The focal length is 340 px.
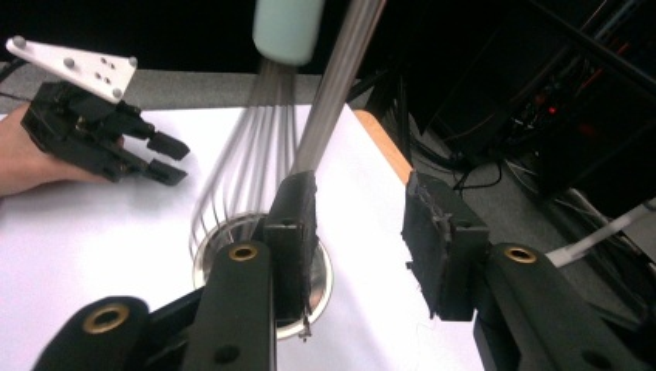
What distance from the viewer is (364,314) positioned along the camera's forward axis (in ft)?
1.181

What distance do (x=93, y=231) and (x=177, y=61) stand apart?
3.715 ft

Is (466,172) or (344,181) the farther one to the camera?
(466,172)

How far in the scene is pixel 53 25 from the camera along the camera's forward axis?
3.347ft

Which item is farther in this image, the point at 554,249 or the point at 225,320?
the point at 554,249

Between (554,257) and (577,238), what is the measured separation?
0.276m

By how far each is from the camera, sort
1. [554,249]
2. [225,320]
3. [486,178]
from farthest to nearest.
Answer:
[486,178]
[554,249]
[225,320]

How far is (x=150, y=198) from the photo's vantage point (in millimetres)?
370

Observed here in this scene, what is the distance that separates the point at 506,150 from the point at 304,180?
193.4cm

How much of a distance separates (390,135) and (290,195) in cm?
158.2

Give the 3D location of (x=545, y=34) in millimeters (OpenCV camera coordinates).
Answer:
(780, -541, 1188)

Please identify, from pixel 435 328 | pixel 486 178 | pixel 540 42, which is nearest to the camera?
pixel 435 328

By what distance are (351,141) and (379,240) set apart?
0.180 m

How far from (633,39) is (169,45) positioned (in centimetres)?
196.5

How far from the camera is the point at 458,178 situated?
5.426ft

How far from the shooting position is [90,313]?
0.189 feet

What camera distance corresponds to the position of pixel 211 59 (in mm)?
1326

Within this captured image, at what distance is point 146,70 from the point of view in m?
1.314

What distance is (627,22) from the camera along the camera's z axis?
1492 mm

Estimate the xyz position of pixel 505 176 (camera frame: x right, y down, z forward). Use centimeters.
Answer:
(95.1, -4.9, 178.2)

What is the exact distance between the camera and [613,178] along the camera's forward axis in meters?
1.645

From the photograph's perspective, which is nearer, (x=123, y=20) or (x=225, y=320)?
(x=225, y=320)

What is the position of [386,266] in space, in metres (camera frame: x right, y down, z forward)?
(0.072, 0.098, 0.408)
